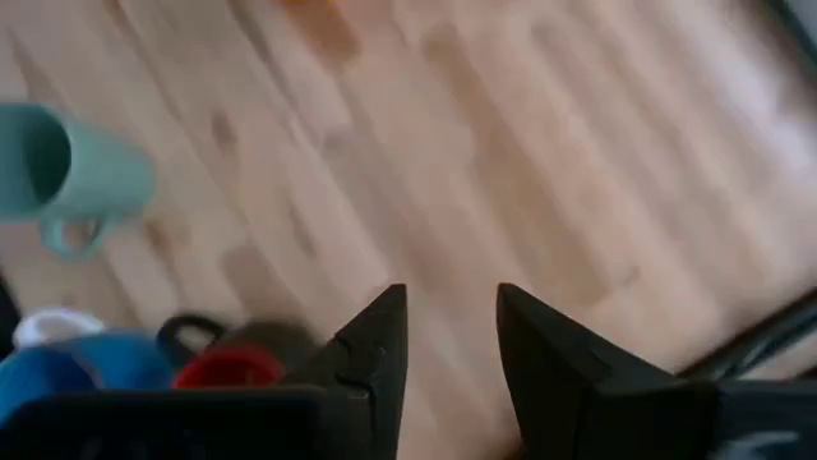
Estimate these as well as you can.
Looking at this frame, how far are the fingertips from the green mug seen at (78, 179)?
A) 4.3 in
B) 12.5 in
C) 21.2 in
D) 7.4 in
B) 12.5 in
